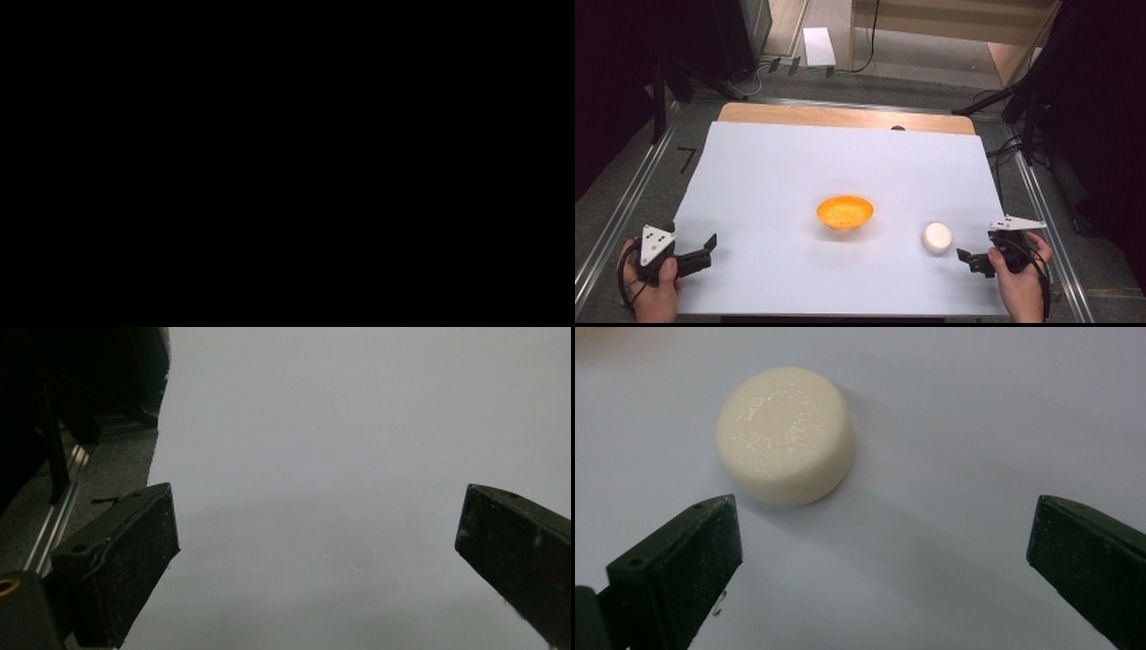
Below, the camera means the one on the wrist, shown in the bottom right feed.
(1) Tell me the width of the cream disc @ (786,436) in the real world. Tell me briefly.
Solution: In reality, the cream disc @ (786,436) is 6.6 centimetres wide.
